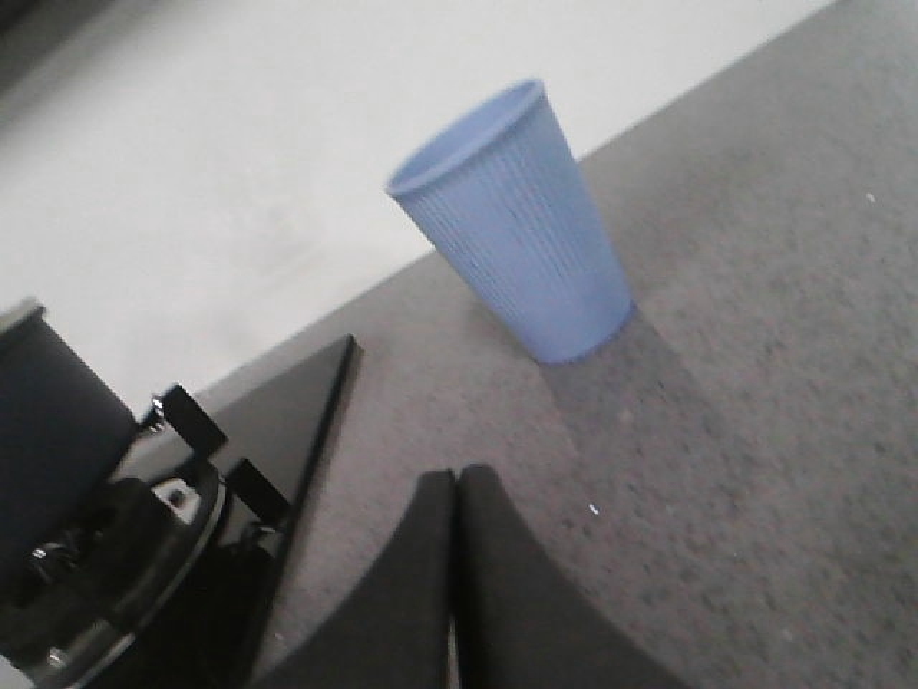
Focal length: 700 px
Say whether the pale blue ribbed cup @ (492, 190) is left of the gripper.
No
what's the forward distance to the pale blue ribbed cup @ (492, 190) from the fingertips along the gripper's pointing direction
Around 18.3 cm forward.
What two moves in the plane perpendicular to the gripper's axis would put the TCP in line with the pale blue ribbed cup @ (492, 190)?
Shift 1.1 cm right and 2.4 cm up.
